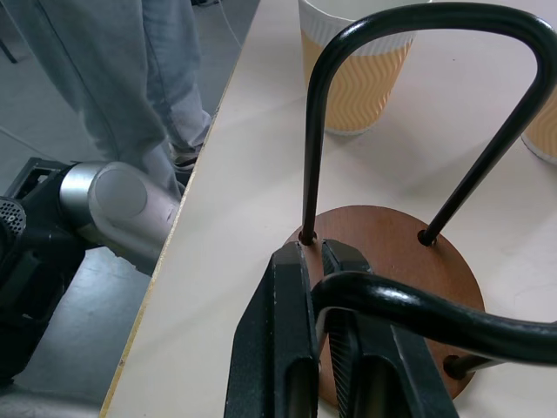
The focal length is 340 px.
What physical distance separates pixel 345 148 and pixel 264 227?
0.267 feet

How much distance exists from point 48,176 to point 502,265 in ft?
1.335

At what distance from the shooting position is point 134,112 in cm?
74.1

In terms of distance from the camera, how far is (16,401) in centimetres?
28.5

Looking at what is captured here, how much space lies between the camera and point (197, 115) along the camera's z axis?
98.6 cm

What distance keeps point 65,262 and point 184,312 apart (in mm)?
203

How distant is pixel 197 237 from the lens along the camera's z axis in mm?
198

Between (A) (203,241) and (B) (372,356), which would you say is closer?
(B) (372,356)

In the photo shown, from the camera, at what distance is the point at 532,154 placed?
8.81 inches

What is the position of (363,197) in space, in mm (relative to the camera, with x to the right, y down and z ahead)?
(54, -8, 207)

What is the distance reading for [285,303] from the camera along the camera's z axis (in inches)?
2.65

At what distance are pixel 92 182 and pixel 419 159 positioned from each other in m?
0.299

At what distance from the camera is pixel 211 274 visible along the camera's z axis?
0.186 m

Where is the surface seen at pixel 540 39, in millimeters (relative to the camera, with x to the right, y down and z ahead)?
(58, -37, 73)

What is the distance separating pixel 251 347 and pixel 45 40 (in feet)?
2.242

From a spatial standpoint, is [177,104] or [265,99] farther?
[177,104]

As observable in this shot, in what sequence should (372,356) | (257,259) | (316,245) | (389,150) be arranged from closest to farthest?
(372,356), (316,245), (257,259), (389,150)

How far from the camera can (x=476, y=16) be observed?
7.2 centimetres

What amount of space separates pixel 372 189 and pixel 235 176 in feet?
0.285

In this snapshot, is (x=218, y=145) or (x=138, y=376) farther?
(x=218, y=145)

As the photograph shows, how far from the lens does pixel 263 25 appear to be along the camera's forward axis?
309 millimetres

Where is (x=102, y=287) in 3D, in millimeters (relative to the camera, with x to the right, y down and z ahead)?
(-555, 251, 1093)

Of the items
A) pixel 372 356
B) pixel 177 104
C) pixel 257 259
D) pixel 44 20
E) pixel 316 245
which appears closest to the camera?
pixel 372 356
